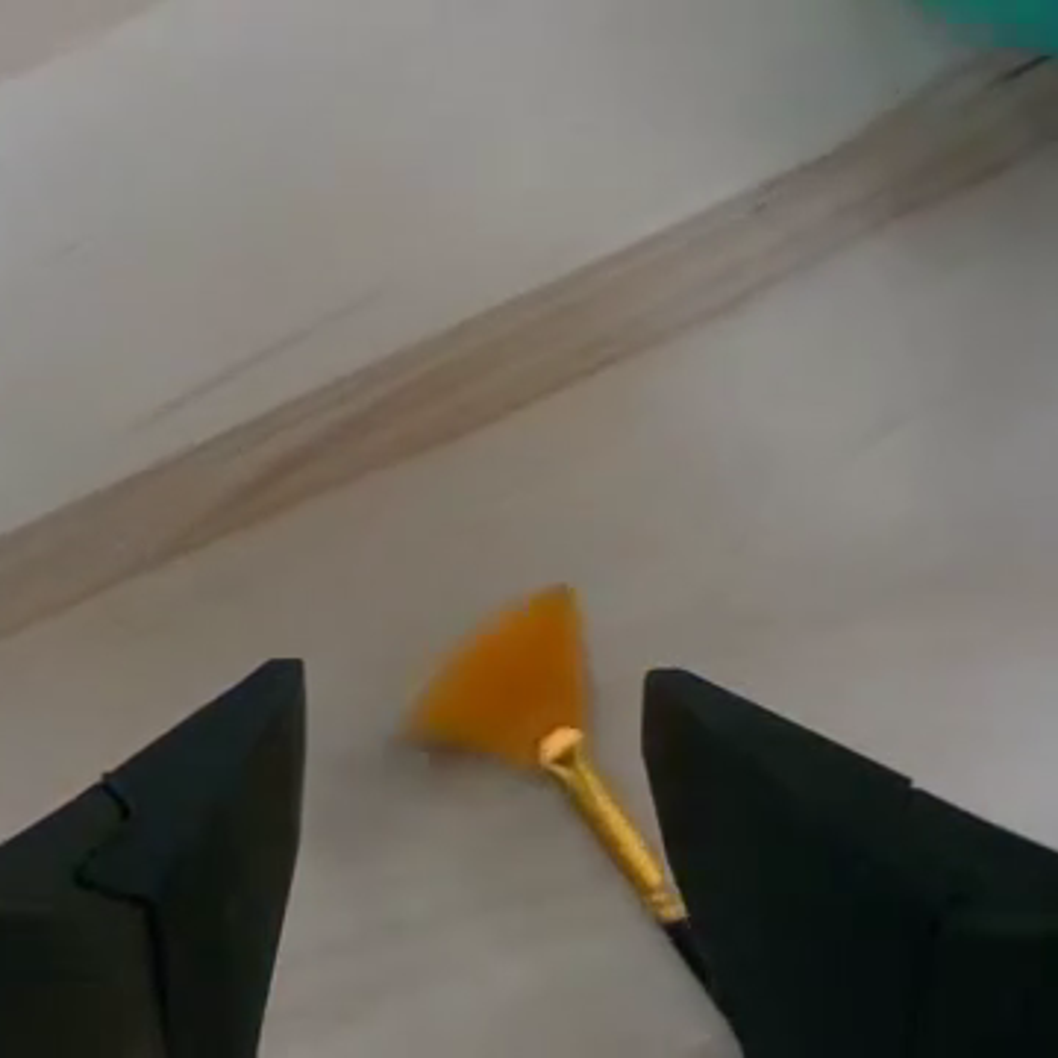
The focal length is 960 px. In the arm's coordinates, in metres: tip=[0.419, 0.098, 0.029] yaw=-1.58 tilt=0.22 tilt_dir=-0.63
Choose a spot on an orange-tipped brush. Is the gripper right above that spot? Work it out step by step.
Orange-tipped brush: pixel (504, 706)
Spot straight below the gripper: (458, 673)
Offset right in the picture ≈ 0.006 m
Offset up in the picture ≈ -0.005 m
Picture right, in the arm's axes = (cos(yaw), sin(yaw)) = (cos(-1.58), sin(-1.58)) = (-0.009, -1.000)
Picture up, in the arm's axes = (-sin(yaw), cos(yaw)) = (1.000, -0.009)
Move = offset right * picture right + offset up * picture up = 0.006 * (-0.009, -1.000) + (-0.005) * (1.000, -0.009) = (-0.005, -0.006) m
New position = tip + move = (0.419, 0.098) + (-0.005, -0.006) = (0.414, 0.092) m
Distance to move = sqrt((-0.005)^2 + (-0.006)^2) = 0.008 m
Lined up (within 0.02 m)? 0.008 < 0.02, so yes
